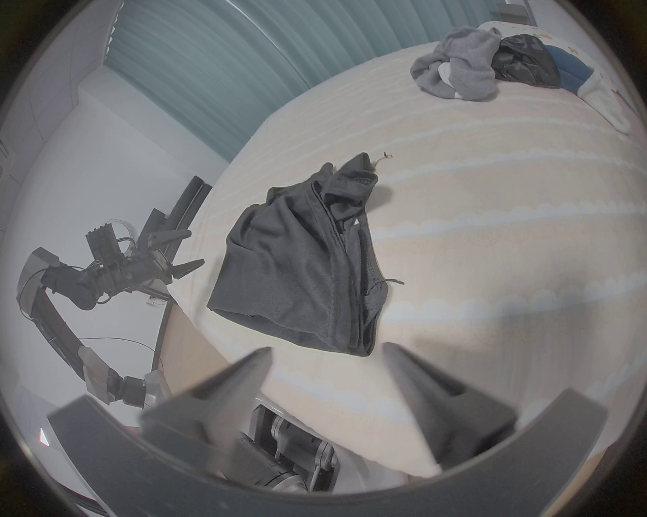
<question>What is the distance between the point at (288,146) and the point at (435,164), measured point to point?
(a) 1149 mm (b) 419 mm (c) 694 mm (d) 253 mm</question>
<answer>(b) 419 mm</answer>
<question>Straight-line distance, the point at (406,287) to the point at (316,218)?
(a) 910 mm (b) 239 mm (c) 466 mm (d) 122 mm</question>
<answer>(d) 122 mm</answer>
<question>The point at (339,215) and the point at (406,287): which is further from the camera?
(a) the point at (339,215) (b) the point at (406,287)</question>
<answer>(a) the point at (339,215)</answer>
<question>please estimate depth for the point at (288,146)
(a) 441 mm (b) 233 mm</question>
<answer>(a) 441 mm</answer>
<question>Given 80 mm, is the point at (269,394) nearer the camera than that?
(a) Yes (b) No</question>
<answer>(b) No</answer>
<question>whats closer to the camera the point at (316,274) or the point at (316,218)
(a) the point at (316,274) (b) the point at (316,218)</question>
<answer>(a) the point at (316,274)</answer>
<question>What is the distance between the point at (316,274) and the point at (339,215), measured point to point?
(a) 39 mm (b) 70 mm (c) 22 mm</question>
<answer>(b) 70 mm</answer>
